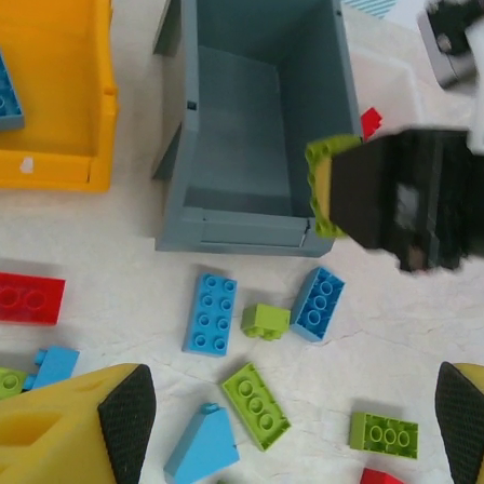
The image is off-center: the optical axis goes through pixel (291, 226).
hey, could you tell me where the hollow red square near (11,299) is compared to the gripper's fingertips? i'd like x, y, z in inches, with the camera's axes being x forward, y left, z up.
[7.4, 7.4, -0.6]
